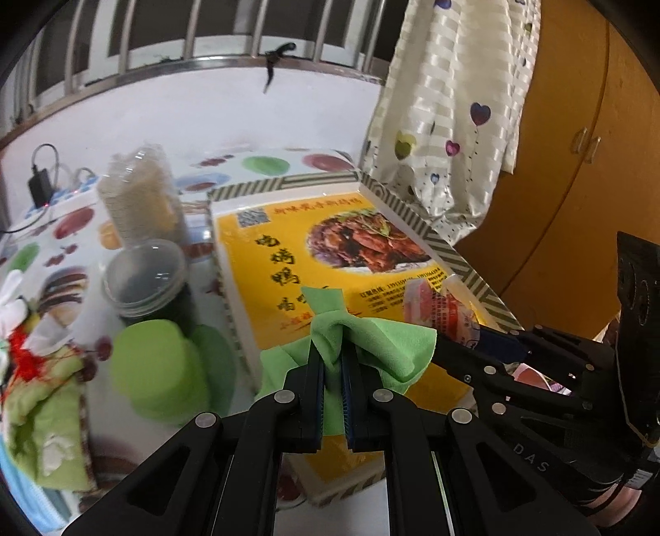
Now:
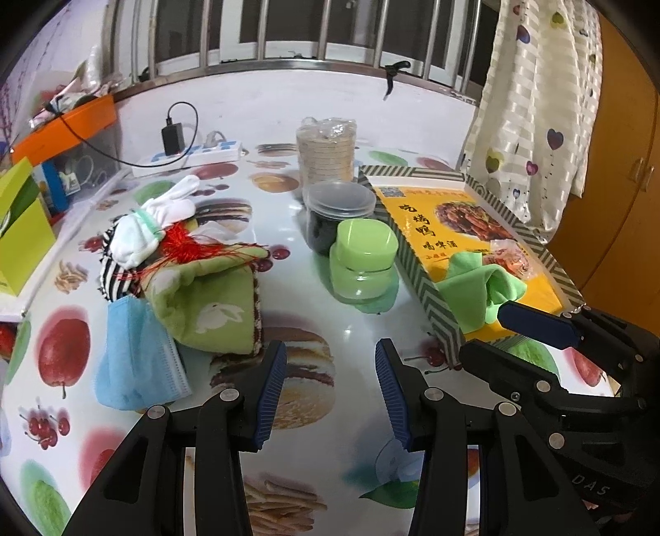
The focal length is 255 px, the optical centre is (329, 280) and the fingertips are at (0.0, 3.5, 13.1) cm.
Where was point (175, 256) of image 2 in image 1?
[20, 373]
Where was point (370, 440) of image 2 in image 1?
out of view
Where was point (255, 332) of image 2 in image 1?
[86, 469]
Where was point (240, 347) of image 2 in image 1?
[81, 485]
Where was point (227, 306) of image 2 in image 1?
[60, 439]
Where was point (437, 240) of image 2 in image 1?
[300, 291]
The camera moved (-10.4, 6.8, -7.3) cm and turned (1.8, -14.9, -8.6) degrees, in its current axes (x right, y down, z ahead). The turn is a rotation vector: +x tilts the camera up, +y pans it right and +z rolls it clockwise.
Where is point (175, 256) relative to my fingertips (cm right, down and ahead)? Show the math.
Same point in image 1: (20, 373)
Lens distortion: too large to triangulate
Depth ≈ 21.0 cm
Right of the camera ≈ -14.6 cm
Down from the camera ≈ -2.3 cm
From the fingertips = (right, down, depth) − fingertips = (-14.6, -2.3, 21.0) − (0.0, 3.5, 13.1) = (-14.6, -5.8, 7.9) cm
Would closing now pinch that exact spot? no
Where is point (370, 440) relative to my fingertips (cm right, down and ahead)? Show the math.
Same point in image 1: out of view, so can't triangulate
Depth ≈ 14.4 cm
Right of the camera ≈ 2.8 cm
Down from the camera ≈ 10.7 cm
From the fingertips = (right, down, depth) − fingertips = (2.8, 10.7, 14.4) − (0.0, 3.5, 13.1) = (2.8, 7.2, 1.3) cm
Would closing now pinch that exact spot? no
